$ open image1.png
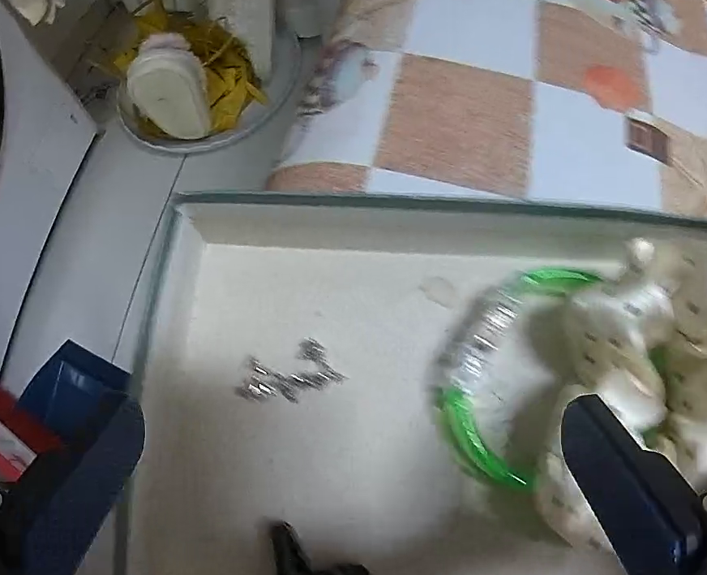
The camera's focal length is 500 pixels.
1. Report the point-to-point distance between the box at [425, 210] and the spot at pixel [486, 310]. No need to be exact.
4 centimeters
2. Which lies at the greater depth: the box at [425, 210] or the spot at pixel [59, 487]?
the box at [425, 210]
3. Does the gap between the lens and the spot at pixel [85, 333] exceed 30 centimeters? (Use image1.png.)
yep
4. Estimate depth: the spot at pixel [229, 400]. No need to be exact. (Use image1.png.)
17 centimeters
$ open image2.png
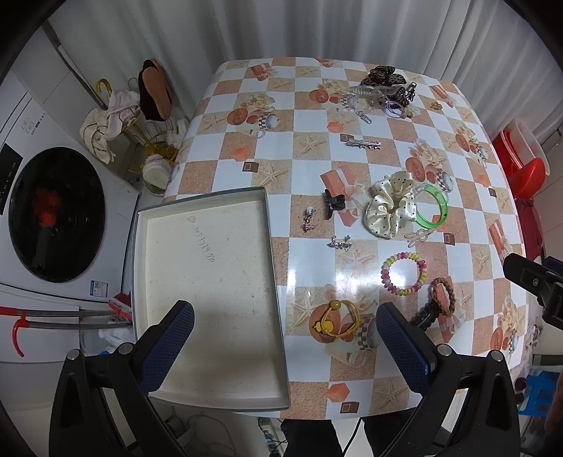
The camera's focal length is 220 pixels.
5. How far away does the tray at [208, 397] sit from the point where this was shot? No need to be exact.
23 centimeters
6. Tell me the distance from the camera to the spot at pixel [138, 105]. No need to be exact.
57 centimeters
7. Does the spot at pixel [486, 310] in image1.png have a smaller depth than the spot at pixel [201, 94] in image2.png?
yep
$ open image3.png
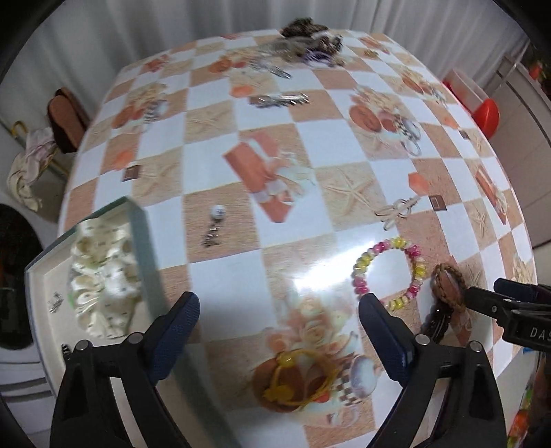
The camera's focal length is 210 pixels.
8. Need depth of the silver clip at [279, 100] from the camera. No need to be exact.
23 centimeters
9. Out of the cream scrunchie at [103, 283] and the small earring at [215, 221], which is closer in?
the cream scrunchie
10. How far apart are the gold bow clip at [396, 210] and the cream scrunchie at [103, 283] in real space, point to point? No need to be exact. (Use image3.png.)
26 centimeters
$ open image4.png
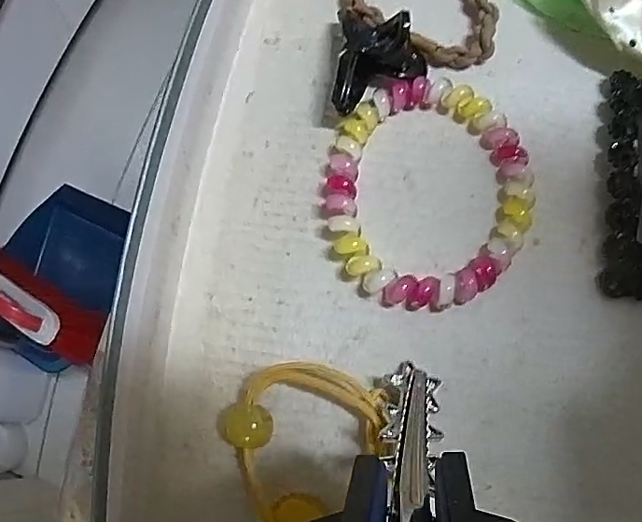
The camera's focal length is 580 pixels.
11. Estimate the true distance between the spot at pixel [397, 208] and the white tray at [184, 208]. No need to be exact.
7 centimeters
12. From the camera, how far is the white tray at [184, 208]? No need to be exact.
18 centimeters
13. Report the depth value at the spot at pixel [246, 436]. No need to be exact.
16 centimeters
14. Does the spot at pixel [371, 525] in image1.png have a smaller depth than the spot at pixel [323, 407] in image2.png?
yep
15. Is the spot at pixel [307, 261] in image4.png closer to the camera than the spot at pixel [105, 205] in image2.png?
yep
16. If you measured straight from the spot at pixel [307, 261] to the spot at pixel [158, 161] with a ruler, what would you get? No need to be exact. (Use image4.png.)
5 centimeters
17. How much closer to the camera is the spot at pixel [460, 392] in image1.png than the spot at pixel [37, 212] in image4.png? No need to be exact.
65 centimeters
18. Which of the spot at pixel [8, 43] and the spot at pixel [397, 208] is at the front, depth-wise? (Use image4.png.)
the spot at pixel [397, 208]
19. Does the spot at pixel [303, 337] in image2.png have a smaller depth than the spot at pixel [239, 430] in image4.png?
nope
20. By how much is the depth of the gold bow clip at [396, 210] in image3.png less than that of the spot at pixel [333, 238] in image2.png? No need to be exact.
11 centimeters
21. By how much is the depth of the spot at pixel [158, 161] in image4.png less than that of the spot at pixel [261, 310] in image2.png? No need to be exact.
11 centimeters
